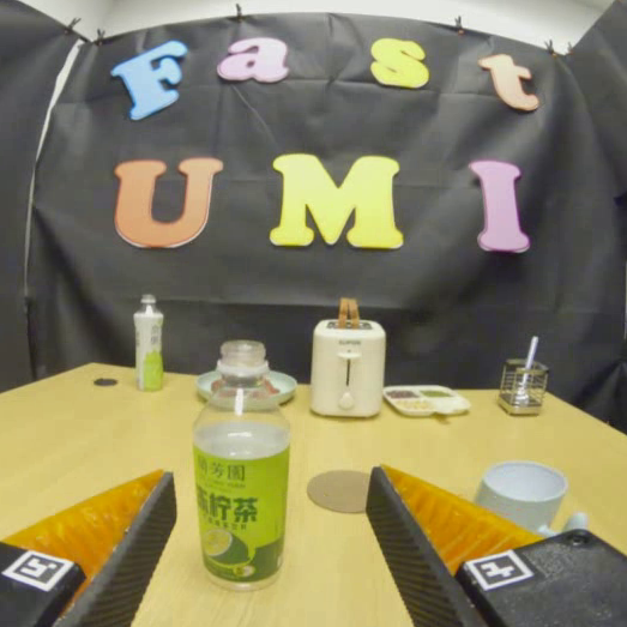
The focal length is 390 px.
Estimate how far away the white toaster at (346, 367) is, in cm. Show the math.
Physical size ≈ 12.5 cm
Edges: (312, 366), (384, 369)
Size in the image = √((384 - 312)² + (369 - 366)²) = 72 px
Distance = focal length × physical size / size in the image = 390 × 12.5 / 72 = 67.7 cm
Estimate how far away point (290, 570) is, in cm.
24.4
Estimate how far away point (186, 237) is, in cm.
100.8
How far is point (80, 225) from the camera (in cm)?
97.9
